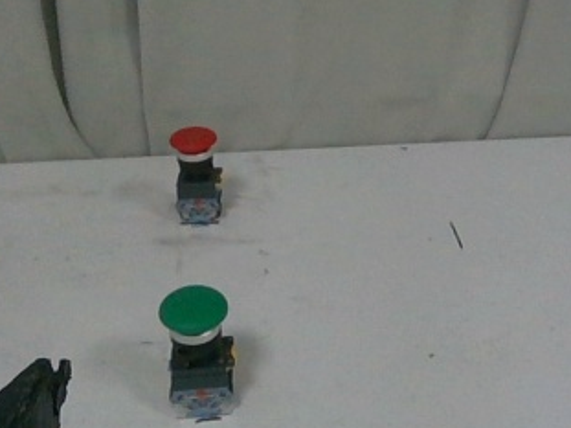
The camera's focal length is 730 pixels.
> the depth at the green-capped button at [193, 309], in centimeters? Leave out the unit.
40.5
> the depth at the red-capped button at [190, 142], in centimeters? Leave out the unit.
58.5
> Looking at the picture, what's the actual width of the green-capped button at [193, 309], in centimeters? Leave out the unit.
3.7
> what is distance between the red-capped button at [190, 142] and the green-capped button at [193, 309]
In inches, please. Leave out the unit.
8.3
